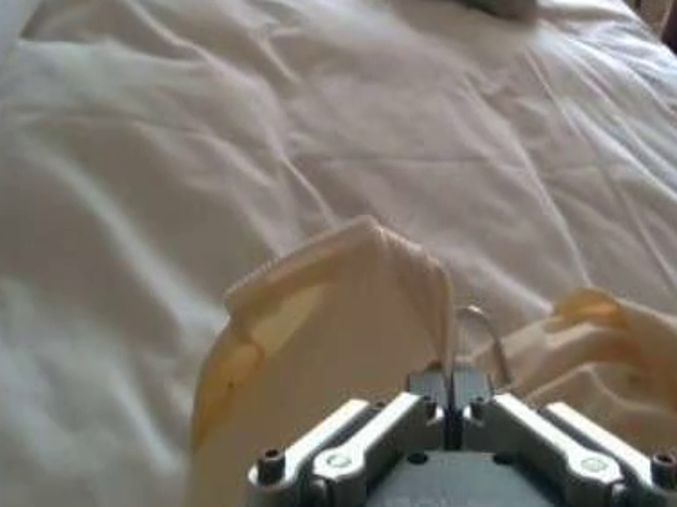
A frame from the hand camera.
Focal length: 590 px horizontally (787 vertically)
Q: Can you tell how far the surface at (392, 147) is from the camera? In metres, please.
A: 0.618 m
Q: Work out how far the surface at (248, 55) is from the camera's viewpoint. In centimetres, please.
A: 67.9 cm
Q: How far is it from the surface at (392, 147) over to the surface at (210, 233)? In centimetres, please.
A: 21.9 cm
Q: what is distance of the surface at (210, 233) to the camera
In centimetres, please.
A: 48.7 cm
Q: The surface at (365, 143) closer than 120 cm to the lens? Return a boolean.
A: true
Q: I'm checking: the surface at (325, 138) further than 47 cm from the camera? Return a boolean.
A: true
